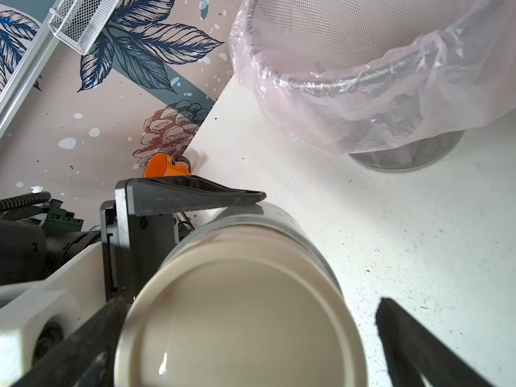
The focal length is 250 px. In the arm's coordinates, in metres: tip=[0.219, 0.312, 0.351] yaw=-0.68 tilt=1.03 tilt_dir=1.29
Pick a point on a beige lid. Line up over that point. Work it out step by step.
Beige lid: pixel (237, 334)
Where the gripper would land: (250, 311)
Gap right in the image ≈ 0.002 m
Gap up in the image ≈ -0.006 m
Image right, in the arm's axes = (cos(yaw), sin(yaw)) = (cos(-0.68), sin(-0.68)) = (0.778, -0.629)
Image up, in the arm's axes = (-sin(yaw), cos(yaw)) = (0.629, 0.778)
Move = gap right × image right + gap up × image up = 0.002 × (0.778, -0.629) + (-0.006) × (0.629, 0.778) = (-0.002, -0.006) m
Goal = tip + move = (0.219, 0.312) + (-0.002, -0.006) = (0.217, 0.306) m
Distance to move = √((-0.002)² + (-0.006)²) = 0.006 m
Lined up already (within 0.02 m)? 0.006 < 0.02, so yes
